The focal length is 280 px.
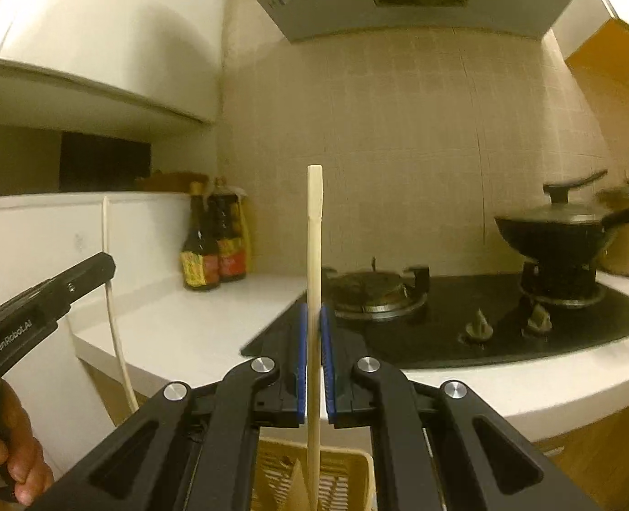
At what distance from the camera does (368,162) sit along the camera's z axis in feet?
2.443

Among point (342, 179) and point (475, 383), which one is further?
point (342, 179)

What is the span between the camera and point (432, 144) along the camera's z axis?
2.254ft

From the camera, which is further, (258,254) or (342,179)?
(258,254)

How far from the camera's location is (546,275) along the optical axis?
42.8cm

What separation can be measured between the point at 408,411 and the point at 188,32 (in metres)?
0.999

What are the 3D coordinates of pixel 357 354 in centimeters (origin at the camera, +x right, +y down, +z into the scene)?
(1.4, 3.2, 8.7)

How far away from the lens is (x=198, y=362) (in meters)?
0.325

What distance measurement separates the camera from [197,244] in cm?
64.3

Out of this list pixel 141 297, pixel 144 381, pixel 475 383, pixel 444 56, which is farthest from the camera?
pixel 444 56

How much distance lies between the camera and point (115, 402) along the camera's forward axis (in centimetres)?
37.0

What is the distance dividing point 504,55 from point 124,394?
1268mm

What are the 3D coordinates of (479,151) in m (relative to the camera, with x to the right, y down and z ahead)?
(0.464, -0.287, 0.651)

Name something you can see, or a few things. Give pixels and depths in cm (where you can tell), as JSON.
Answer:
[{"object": "black gas hob", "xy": [474, 320]}, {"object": "lidded black wok", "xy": [552, 229], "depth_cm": 34.4}, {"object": "single upright chopstick", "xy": [314, 229], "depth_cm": 12.3}]

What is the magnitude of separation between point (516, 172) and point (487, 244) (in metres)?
0.231

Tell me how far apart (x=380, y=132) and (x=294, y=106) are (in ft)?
0.900

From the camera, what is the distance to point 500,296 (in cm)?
45.1

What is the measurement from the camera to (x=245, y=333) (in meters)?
0.419
